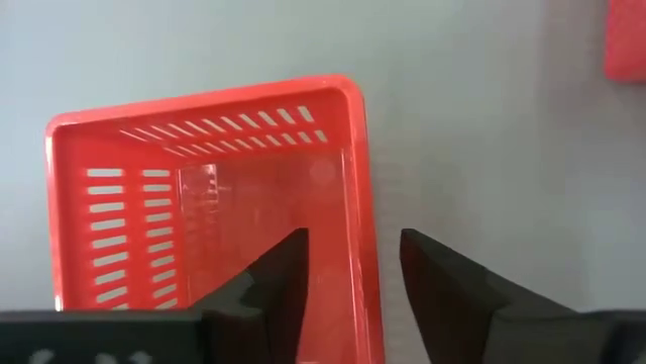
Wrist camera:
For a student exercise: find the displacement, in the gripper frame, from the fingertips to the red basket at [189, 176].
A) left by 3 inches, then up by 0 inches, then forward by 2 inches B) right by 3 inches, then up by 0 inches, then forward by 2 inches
A) left by 3 inches, then up by 0 inches, then forward by 2 inches
